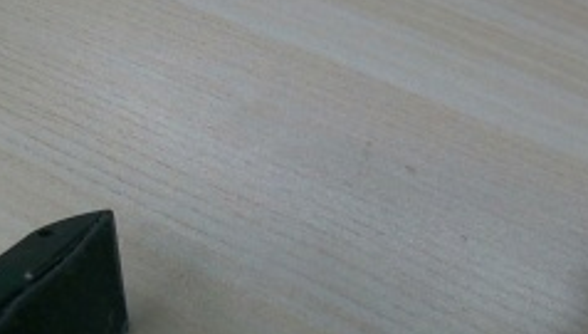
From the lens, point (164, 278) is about 111 millimeters away.
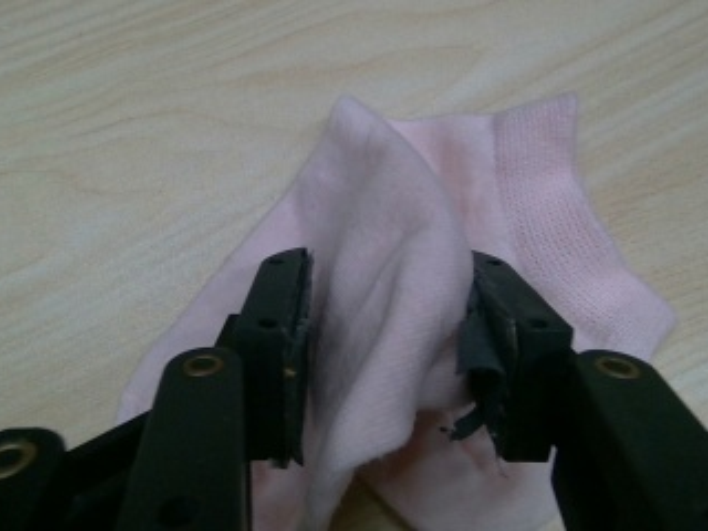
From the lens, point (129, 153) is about 127 millimeters away.
